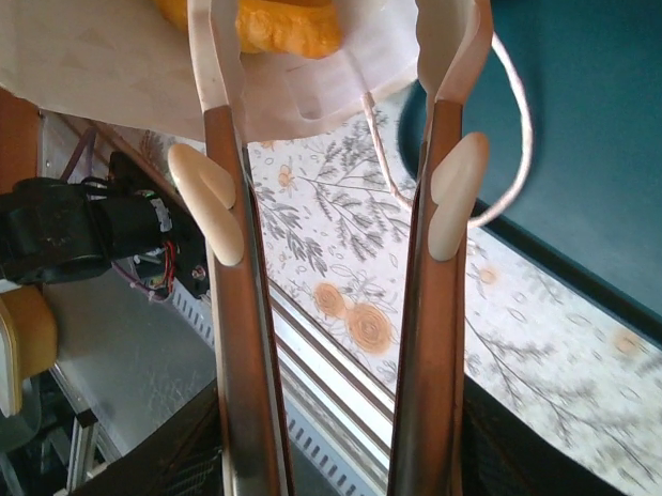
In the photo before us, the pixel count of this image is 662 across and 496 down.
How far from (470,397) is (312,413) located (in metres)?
0.321

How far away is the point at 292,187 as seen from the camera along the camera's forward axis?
1.095 feet

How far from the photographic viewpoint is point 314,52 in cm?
23.8

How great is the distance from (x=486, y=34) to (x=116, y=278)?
1.864 feet

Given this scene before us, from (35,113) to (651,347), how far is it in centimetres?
74.9

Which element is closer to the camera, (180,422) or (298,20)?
(180,422)

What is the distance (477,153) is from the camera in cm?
7.7

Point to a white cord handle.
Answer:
(526, 133)

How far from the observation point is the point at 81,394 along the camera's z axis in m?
0.732

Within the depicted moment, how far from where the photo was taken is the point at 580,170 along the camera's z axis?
0.678 feet

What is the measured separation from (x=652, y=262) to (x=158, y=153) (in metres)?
0.426

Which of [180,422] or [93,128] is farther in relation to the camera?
[93,128]

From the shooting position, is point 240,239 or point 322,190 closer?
point 240,239

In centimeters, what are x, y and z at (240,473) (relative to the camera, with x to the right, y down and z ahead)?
(-1.5, 3.8, 7.0)

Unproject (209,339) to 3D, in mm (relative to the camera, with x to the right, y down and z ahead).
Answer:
(-130, 98, 444)

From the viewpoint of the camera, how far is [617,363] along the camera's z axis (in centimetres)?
21.8

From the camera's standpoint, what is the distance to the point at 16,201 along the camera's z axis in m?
0.330

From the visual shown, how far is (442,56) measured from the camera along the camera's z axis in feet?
0.323
